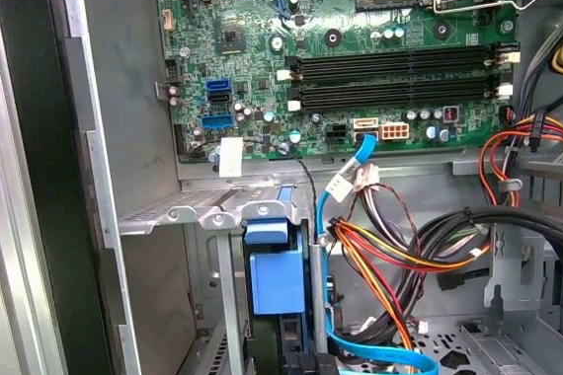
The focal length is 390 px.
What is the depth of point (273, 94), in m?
0.280
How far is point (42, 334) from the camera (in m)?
0.349
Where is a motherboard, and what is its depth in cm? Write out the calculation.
Pixel: (297, 66)
Opposite edges: (167, 70), (511, 70)
Span in pixels = 511 - 167 = 344 px
True span: about 23.6 cm
Distance = focal length * true span / span in pixels = 390 * 23.6 / 344 = 26.8 cm
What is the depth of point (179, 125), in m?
0.282
